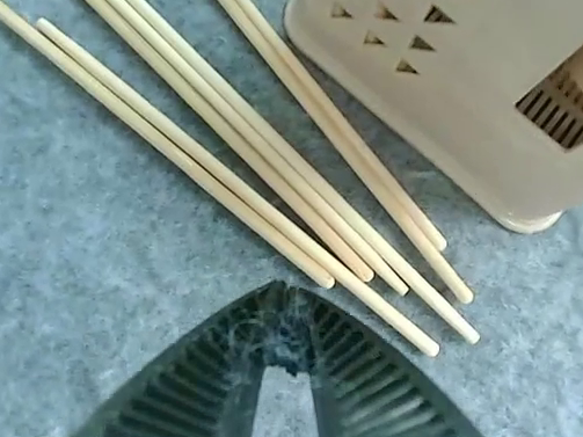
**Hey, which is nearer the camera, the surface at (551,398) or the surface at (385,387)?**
The surface at (385,387).

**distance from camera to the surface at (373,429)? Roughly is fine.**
8 cm.

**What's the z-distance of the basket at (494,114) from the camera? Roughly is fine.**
17 cm.

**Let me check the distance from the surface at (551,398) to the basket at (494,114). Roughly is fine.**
11 cm.

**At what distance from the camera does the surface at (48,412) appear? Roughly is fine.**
17 cm.

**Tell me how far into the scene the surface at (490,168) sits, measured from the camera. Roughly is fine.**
19 cm.

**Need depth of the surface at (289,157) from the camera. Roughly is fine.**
20 cm.

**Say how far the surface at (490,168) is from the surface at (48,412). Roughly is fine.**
17 cm.

